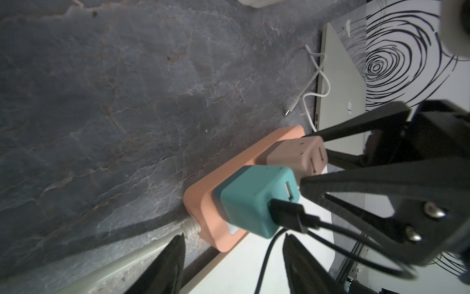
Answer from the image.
Q: Measured only along the gripper's pointing direction, how far away from the fingertips is the teal adapter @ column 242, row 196? Roughly is fine.
A: 0.01 m
Q: how far to strafe and how far to raise or lower to aim at the teal adapter
Roughly is fine.
A: 0.01 m right; 0.02 m up
